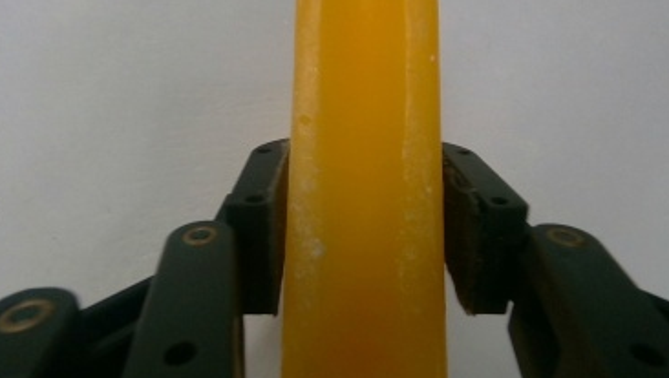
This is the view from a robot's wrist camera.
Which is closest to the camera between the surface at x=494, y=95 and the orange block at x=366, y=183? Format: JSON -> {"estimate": "orange block at x=366, y=183"}
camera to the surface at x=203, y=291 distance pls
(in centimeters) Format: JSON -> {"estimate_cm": 6.1}
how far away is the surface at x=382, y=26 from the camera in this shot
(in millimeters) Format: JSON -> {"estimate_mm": 92}
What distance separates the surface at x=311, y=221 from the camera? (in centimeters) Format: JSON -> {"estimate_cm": 8.2}
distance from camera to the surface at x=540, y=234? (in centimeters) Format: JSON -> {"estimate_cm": 7.5}
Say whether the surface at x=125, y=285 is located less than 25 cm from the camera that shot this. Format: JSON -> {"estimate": true}
